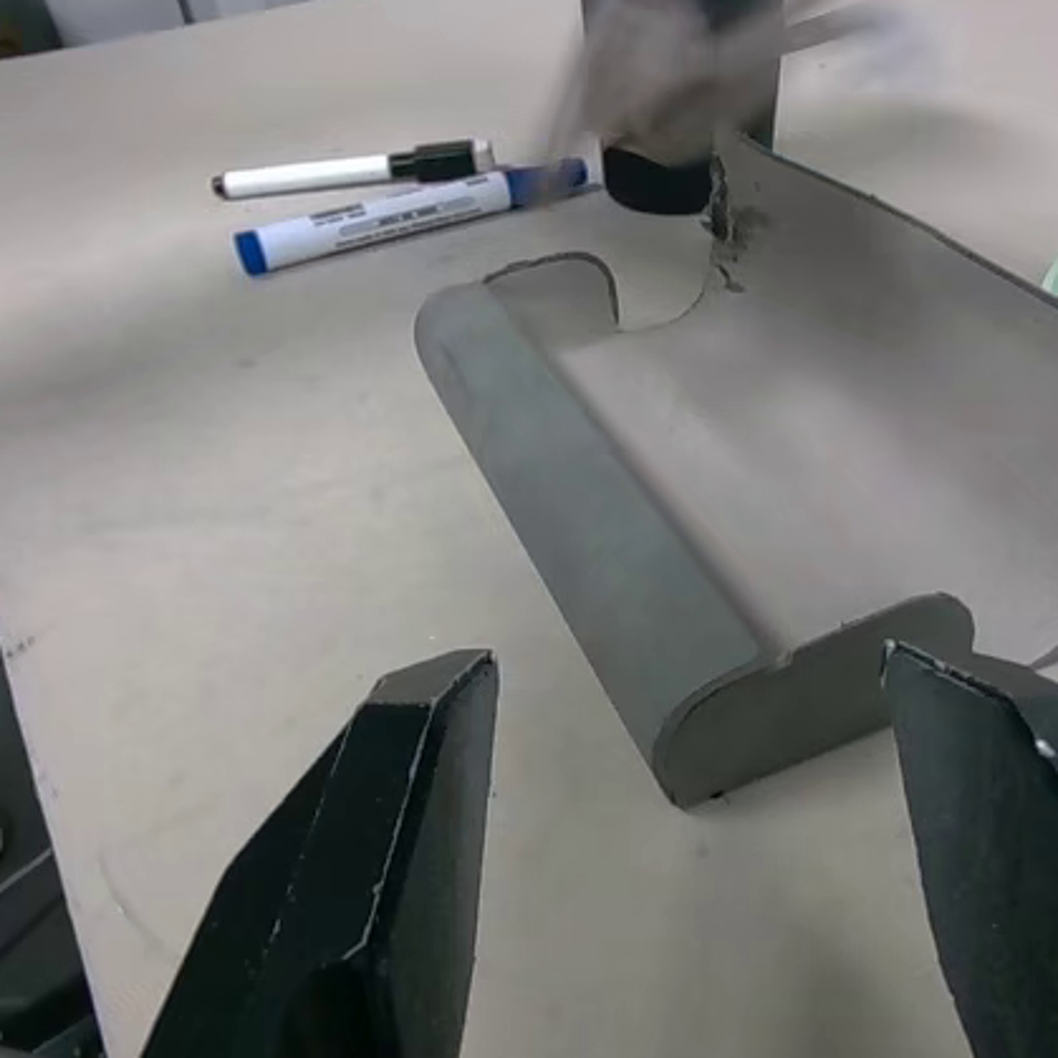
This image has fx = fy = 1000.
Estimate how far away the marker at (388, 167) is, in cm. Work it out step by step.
True size: about 11.6 cm
Edge pixels: (213, 187), (491, 156)
Size in the image = sqrt((491 - 213)^2 + (187 - 156)^2) = 280 px
Depth = focal length * true size / size in the image = 1000 * 11.6 / 280 = 41.4 cm
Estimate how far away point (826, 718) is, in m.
0.168
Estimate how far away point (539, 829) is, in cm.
17.1
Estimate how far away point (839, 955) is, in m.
0.149
